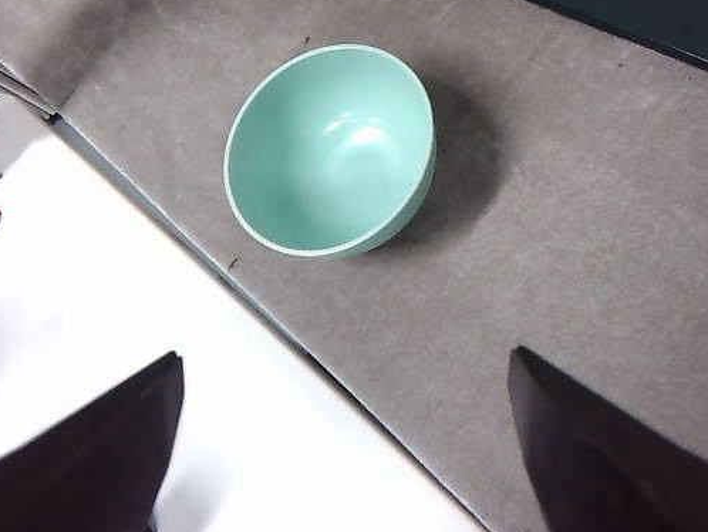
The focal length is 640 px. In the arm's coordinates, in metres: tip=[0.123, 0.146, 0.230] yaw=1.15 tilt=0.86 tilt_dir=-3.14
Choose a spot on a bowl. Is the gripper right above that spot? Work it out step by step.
Bowl: pixel (330, 151)
Going straight down, the gripper lands at: (538, 440)
Gap right in the picture ≈ -0.103 m
Gap up in the picture ≈ 0.166 m
Picture right, in the arm's axes = (cos(yaw), sin(yaw)) = (cos(1.15), sin(1.15)) = (0.408, 0.913)
Picture up, in the arm's axes = (-sin(yaw), cos(yaw)) = (-0.913, 0.408)
Move = gap right × picture right + gap up × picture up = -0.103 × (0.408, 0.913) + 0.166 × (-0.913, 0.408) = (-0.194, -0.026) m
Goal = tip + move = (0.123, 0.146) + (-0.194, -0.026) = (-0.071, 0.120) m
Distance to move = √((-0.194)² + (-0.026)²) = 0.196 m
Lined up (within 0.02 m)? 0.196 ≥ 0.02, so no
